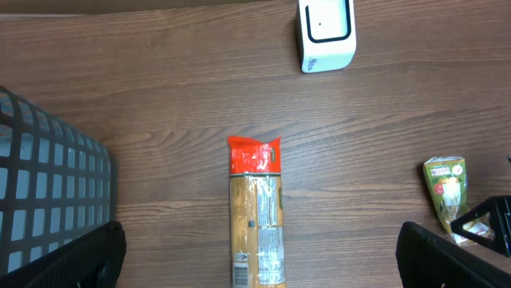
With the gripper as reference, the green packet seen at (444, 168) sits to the right.
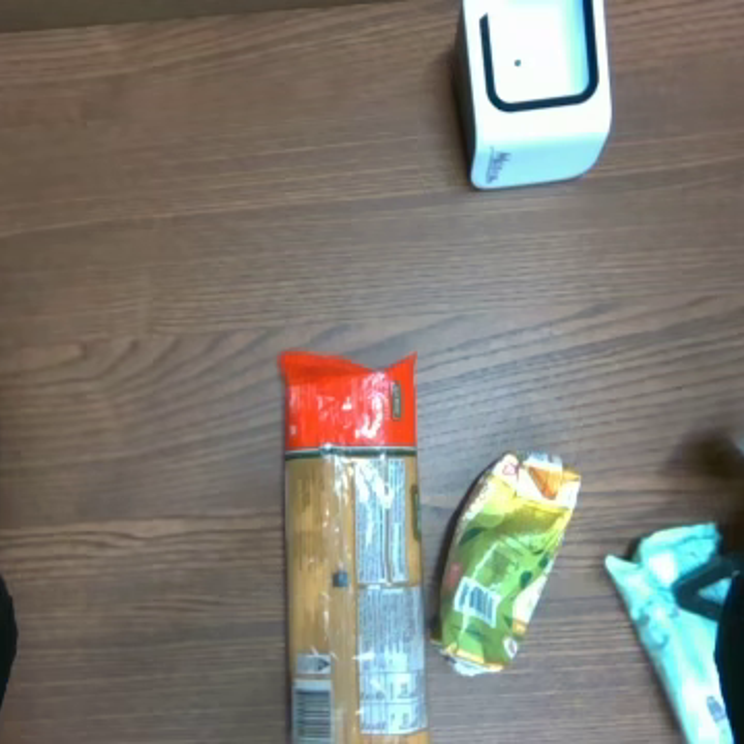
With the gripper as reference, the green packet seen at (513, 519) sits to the right.
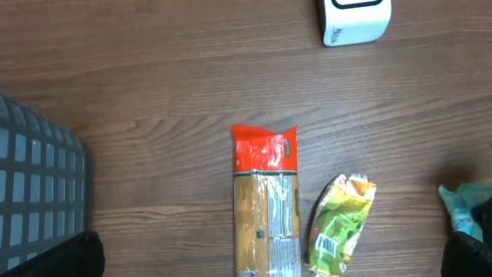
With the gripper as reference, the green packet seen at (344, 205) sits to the right.
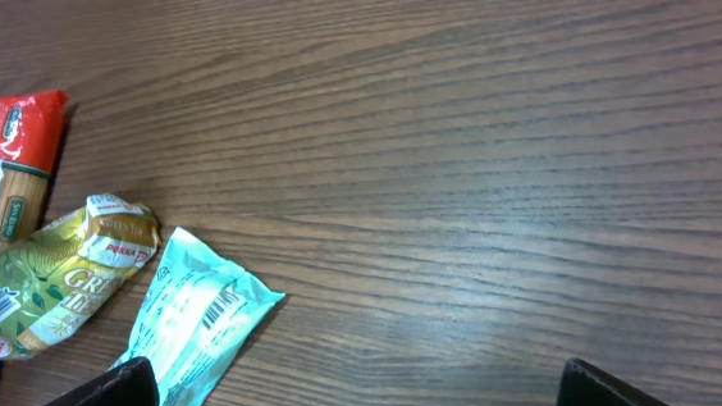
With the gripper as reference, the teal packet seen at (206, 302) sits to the left.
